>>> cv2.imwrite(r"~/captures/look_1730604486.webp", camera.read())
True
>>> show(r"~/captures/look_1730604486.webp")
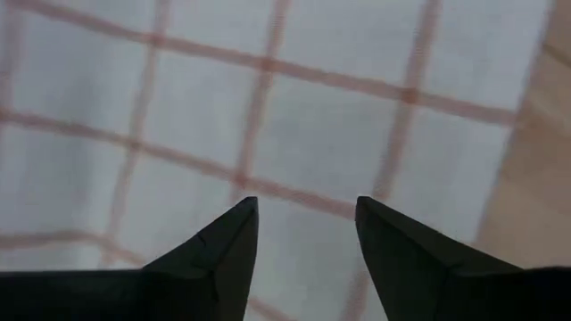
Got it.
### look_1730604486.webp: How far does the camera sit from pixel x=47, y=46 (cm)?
approximately 17.7 cm

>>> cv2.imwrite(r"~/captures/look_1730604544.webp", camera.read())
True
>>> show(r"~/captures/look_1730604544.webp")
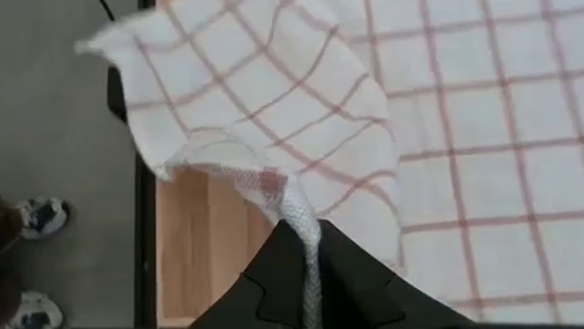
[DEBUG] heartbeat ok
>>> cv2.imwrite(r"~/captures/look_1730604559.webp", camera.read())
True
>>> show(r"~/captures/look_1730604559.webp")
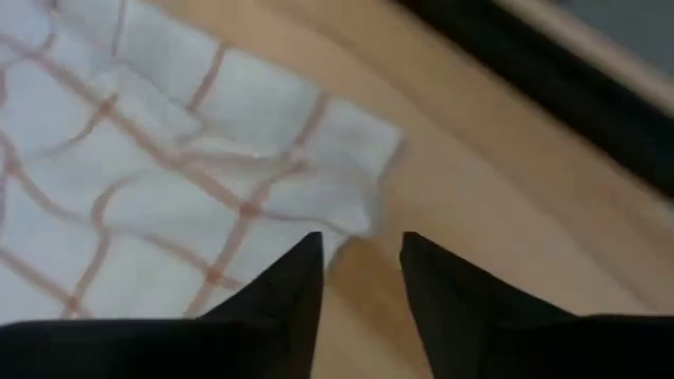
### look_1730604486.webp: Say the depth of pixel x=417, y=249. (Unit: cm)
approximately 6.7 cm

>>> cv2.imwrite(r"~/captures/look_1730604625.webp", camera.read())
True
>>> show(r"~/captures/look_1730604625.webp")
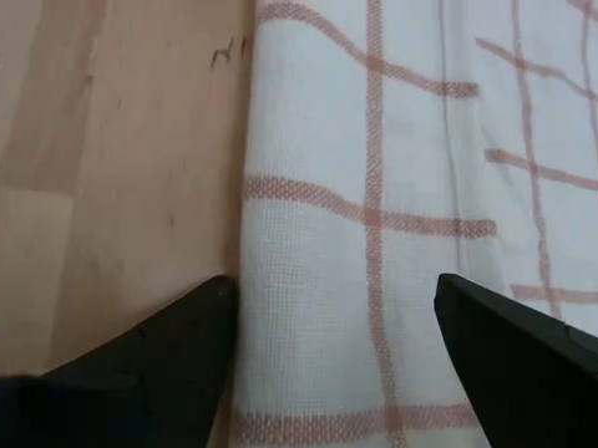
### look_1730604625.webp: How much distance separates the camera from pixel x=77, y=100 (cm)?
approximately 9.0 cm

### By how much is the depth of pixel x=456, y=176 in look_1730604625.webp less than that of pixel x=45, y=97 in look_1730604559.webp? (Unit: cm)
6.7 cm

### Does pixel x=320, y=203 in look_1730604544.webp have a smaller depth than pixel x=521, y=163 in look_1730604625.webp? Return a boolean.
false

